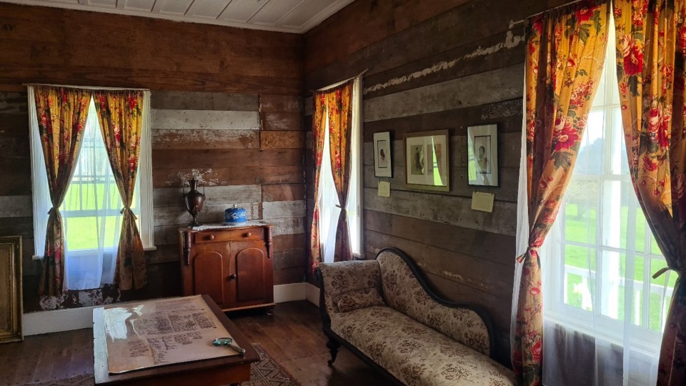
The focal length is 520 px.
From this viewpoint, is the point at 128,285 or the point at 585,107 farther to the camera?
the point at 128,285

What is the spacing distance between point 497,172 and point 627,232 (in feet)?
2.69

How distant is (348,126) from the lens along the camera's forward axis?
440 centimetres

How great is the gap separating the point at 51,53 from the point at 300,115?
2.35m

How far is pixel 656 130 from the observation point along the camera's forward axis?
6.72 ft

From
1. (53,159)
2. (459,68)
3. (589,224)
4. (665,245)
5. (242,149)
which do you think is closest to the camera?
(665,245)

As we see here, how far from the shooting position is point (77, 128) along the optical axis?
451cm

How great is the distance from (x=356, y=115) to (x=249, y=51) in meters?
1.58

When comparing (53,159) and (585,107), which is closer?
(585,107)

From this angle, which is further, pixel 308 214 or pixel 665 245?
pixel 308 214

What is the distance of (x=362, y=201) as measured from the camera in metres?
4.38

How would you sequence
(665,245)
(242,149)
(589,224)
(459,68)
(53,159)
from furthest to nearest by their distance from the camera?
1. (242,149)
2. (53,159)
3. (459,68)
4. (589,224)
5. (665,245)

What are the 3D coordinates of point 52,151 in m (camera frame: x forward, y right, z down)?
(4.43, -2.48, -0.35)

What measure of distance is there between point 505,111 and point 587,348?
1283 mm

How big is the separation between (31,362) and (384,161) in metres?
3.06

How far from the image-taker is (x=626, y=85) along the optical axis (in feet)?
7.02

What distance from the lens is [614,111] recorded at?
230 cm

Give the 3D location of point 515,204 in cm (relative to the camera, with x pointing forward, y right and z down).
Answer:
(284, 94, 6)

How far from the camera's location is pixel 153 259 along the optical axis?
4.95 m

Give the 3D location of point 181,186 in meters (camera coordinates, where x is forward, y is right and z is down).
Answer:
(5.02, -1.56, -0.06)

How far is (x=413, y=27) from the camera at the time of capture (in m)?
3.63

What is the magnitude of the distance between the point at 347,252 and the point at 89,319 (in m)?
2.44

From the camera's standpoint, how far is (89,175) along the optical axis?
4621 millimetres
